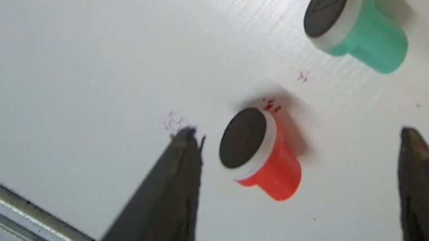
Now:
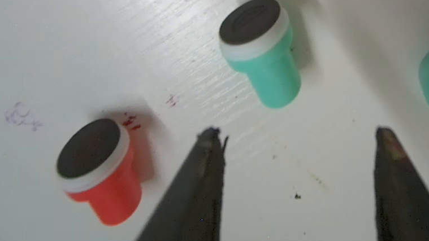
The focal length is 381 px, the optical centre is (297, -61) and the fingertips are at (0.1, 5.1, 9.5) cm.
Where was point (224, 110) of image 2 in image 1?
[353, 75]
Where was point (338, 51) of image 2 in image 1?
out of view
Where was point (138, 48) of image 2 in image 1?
[257, 36]
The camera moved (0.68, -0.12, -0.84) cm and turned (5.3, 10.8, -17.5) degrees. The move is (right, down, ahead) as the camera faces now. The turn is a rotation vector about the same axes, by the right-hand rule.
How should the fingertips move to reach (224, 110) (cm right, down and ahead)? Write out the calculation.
In image 1: (353, 75)
Lens distortion: small, but non-square pixels can throw off triangulation
Estimated depth ≈ 16.3 cm
Right of the camera ≈ -3.1 cm
Down from the camera ≈ 6.9 cm
Offset = (right, down, depth) - fingertips = (-3.1, 6.9, 16.3) - (0.1, 5.1, 9.5) = (-3.2, 1.8, 6.8) cm
Between the fingers? no
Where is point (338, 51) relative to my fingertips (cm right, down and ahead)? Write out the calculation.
In image 1: out of view, so can't triangulate
Estimated depth ≈ 15.7 cm
Right of the camera ≈ 1.7 cm
Down from the camera ≈ 4.3 cm
Offset = (right, down, depth) - fingertips = (1.7, 4.3, 15.7) - (0.1, 5.1, 9.5) = (1.6, -0.8, 6.2) cm
Between the fingers? no
